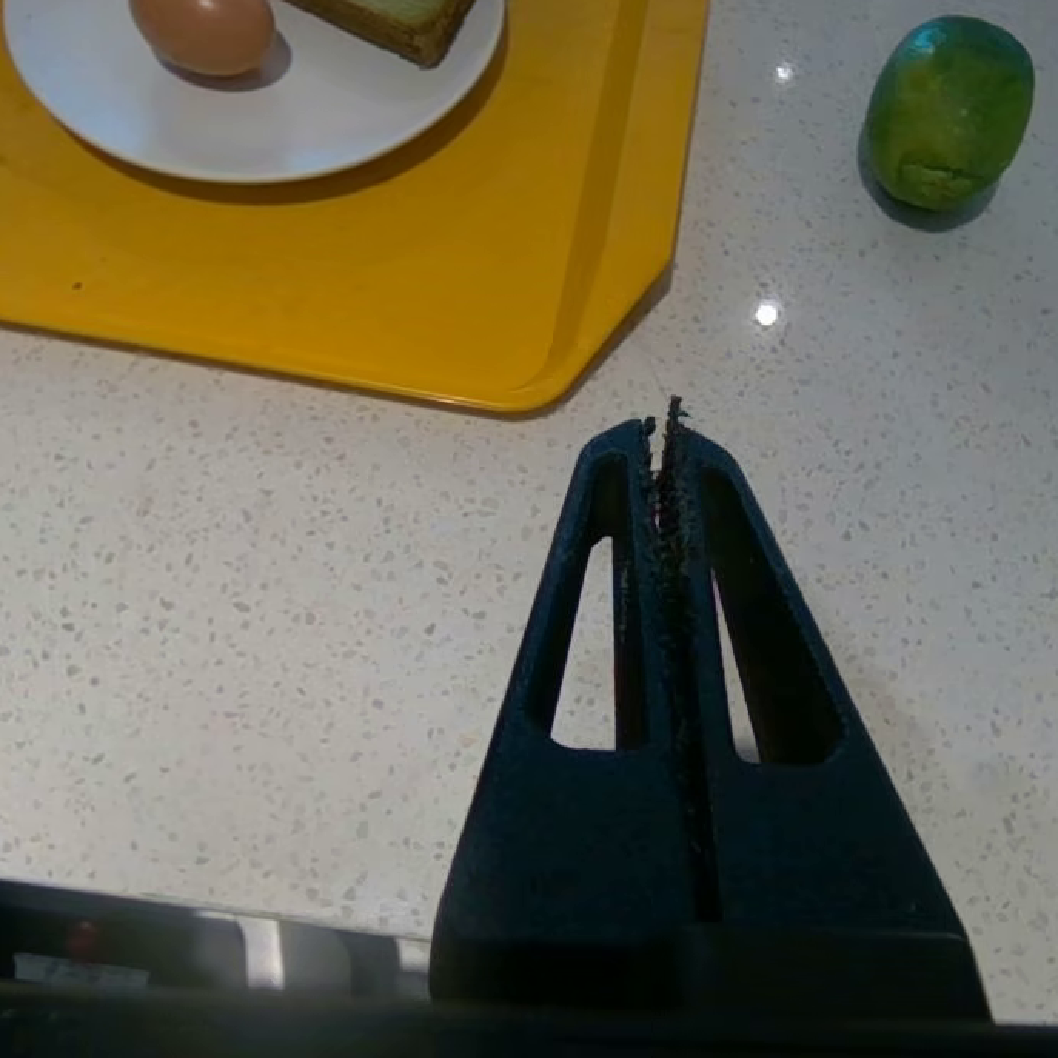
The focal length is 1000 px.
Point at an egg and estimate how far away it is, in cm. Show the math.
Position in the image: (200, 8)
Opposite edges: (131, 14), (271, 14)
Size in pixels = 271 - 131 = 140 px
Actual size ≈ 4.9 cm
Depth = focal length · actual size / size in pixels = 1000 · 4.9 / 140 = 35.0 cm
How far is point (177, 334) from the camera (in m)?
0.33
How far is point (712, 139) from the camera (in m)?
0.37
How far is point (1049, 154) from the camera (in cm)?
36.7
